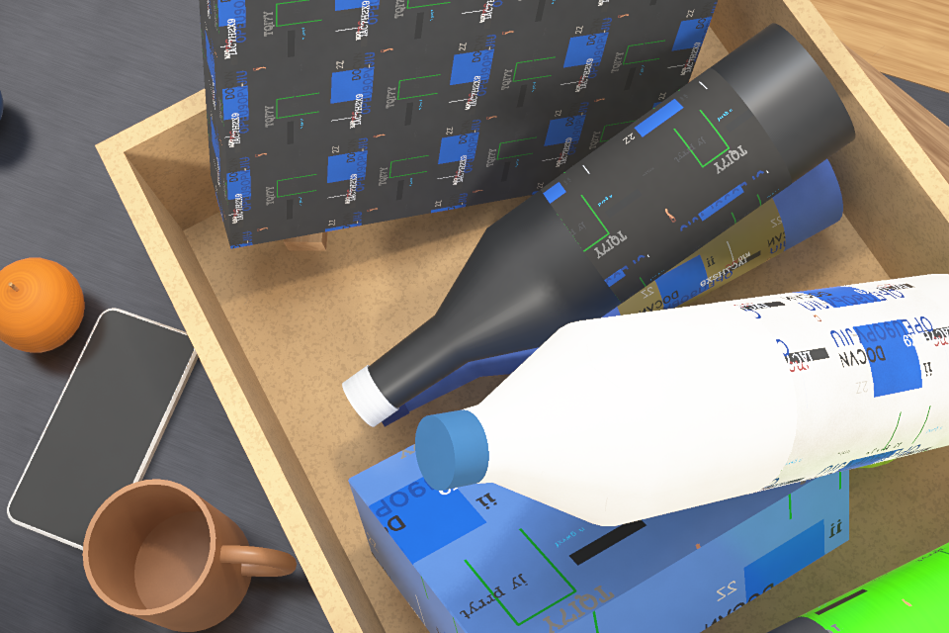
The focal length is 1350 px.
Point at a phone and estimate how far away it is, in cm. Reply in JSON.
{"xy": [103, 424], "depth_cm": 84.8}
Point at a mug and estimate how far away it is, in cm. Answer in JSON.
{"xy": [169, 556], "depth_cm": 82.1}
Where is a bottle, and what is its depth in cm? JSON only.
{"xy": [624, 215], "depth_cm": 69.2}
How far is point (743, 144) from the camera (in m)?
0.69
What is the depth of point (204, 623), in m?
0.79
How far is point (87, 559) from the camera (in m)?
0.74
